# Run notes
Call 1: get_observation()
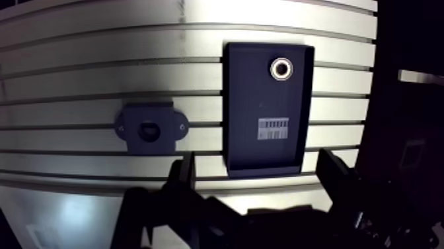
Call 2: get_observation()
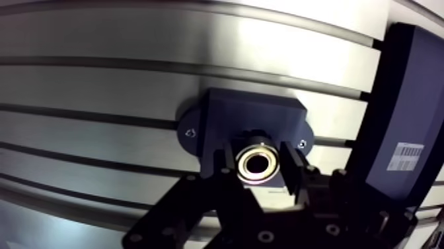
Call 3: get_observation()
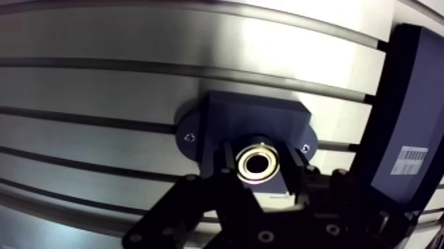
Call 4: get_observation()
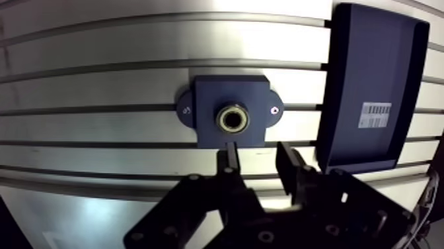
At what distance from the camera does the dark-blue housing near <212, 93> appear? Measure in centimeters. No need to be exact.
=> It's 25 cm away.
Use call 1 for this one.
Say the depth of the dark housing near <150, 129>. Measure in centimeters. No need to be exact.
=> About 38 cm from the camera.
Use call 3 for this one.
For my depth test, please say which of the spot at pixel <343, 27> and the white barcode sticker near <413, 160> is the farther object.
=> Looks like the white barcode sticker near <413, 160>.
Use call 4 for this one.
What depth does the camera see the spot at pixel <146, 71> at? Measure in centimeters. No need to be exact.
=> That's 26 cm.
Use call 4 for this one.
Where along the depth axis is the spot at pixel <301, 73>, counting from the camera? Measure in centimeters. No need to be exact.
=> I'd estimate 27 cm.
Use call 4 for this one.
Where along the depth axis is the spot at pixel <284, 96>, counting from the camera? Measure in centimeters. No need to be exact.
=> Approximately 28 cm.
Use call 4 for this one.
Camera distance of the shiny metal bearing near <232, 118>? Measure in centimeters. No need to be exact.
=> It's 26 cm away.
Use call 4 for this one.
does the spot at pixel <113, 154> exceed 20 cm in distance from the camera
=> Yes.
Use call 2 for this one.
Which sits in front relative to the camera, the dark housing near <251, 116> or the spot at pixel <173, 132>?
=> The dark housing near <251, 116> is in front.
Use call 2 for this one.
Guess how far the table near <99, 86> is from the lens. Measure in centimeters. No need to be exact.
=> Estimated at 20 cm.
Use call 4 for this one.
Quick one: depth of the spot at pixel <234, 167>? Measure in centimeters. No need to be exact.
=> Close to 14 cm.
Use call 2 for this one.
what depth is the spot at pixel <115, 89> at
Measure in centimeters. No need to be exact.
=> Around 20 cm.
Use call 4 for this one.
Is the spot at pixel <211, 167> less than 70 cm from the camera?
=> Yes.
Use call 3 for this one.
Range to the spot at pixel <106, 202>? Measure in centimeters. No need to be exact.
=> Approximately 24 cm.
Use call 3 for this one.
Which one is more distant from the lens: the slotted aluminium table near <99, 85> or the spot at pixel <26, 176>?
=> It's the spot at pixel <26, 176>.
